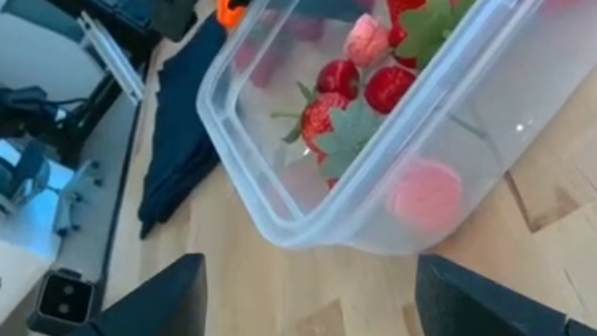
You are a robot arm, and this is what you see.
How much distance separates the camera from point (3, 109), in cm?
I'd estimate 81.8 cm.
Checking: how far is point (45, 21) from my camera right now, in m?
Maybe 3.220 m.
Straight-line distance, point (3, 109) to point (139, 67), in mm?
~243 mm
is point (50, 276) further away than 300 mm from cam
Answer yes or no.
yes
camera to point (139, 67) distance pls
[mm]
It's 781 mm away.
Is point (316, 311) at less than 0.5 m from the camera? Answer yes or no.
yes
